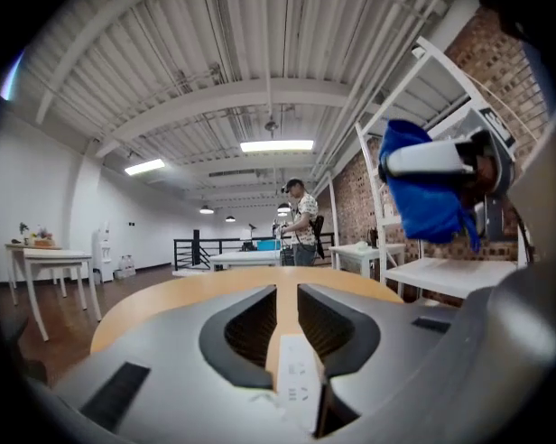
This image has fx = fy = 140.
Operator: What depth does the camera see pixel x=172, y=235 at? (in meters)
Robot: 3.320 m
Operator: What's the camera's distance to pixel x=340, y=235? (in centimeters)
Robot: 295.6 cm
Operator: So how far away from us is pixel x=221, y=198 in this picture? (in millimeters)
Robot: 4089 mm
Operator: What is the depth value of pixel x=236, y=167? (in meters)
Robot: 2.735 m
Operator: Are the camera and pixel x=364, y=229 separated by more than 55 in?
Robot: yes
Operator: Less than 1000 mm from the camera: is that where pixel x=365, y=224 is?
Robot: no
